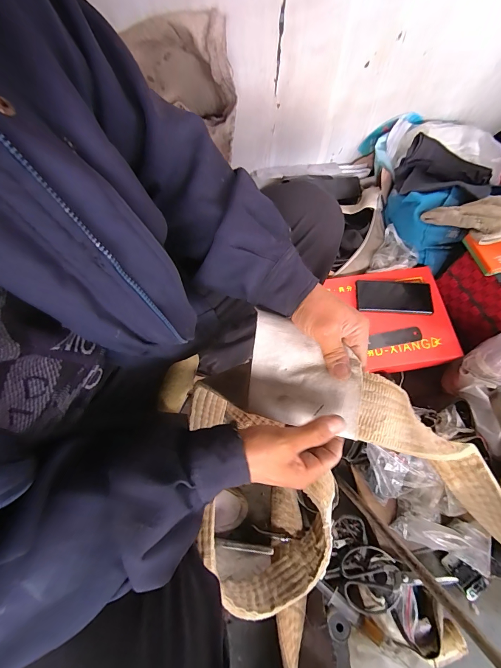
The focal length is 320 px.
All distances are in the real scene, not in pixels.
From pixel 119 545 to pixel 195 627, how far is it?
0.105 metres

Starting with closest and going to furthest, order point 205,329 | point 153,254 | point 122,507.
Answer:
point 153,254, point 122,507, point 205,329

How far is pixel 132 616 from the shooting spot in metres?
0.278

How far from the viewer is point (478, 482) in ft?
1.633

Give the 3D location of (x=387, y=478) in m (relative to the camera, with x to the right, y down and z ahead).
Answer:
(0.238, 0.252, 0.564)

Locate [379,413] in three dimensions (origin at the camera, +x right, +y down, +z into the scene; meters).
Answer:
(0.133, 0.082, 0.333)

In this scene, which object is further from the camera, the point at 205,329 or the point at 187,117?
the point at 205,329

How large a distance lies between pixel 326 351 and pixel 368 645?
548mm

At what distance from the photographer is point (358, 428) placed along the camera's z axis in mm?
329

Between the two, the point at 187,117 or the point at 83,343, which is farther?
the point at 187,117

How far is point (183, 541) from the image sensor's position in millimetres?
297

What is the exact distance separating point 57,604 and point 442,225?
748mm

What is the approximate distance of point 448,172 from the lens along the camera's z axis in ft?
2.162

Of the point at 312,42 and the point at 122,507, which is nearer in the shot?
the point at 122,507

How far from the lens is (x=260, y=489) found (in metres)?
0.659

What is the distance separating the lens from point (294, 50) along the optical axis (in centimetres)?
55.4

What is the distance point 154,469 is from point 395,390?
0.257m

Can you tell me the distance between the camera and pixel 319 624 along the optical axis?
0.541 meters

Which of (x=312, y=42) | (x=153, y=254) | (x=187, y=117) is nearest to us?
(x=153, y=254)

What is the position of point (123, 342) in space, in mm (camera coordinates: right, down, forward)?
(-102, 7, 262)

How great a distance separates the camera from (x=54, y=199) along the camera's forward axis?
0.188 metres

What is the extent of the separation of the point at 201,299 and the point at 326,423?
21.6 centimetres

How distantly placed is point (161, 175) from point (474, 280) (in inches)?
23.57
